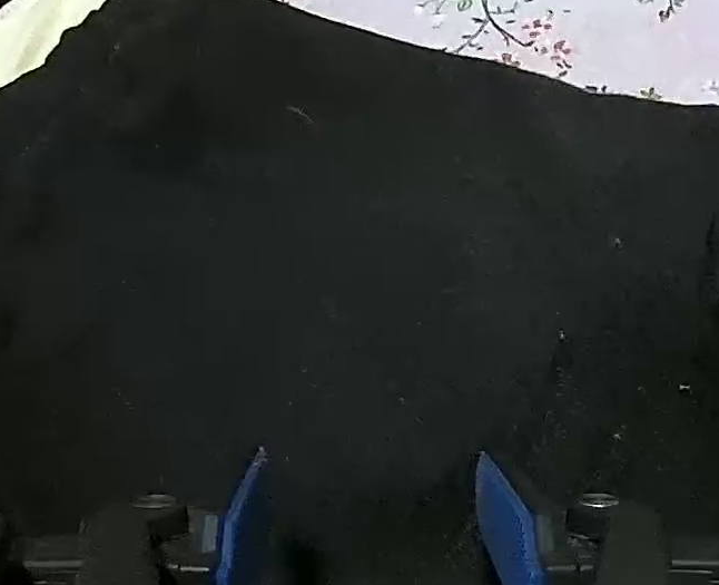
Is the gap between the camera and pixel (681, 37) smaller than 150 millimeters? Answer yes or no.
No
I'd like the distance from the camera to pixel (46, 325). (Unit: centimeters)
23.3 centimeters
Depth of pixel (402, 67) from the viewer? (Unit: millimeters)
264 millimeters
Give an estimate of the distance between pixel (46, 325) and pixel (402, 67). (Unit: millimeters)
140 millimeters
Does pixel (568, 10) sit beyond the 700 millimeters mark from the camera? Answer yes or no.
No
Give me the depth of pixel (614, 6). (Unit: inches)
11.3 inches
